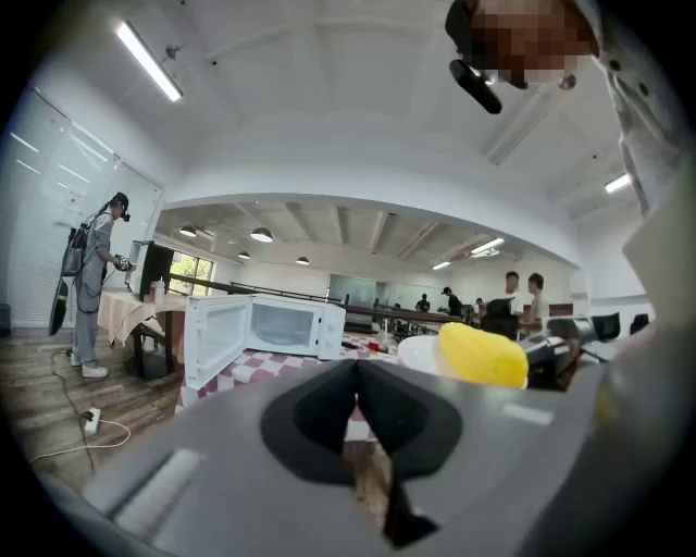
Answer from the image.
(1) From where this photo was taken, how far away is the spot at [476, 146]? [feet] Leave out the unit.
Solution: 5.7
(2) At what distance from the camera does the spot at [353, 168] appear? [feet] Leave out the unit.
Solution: 5.6
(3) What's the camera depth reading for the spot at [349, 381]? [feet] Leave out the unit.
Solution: 0.3
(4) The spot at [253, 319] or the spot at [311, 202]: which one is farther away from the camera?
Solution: spot at [311, 202]
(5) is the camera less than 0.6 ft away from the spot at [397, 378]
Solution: Yes
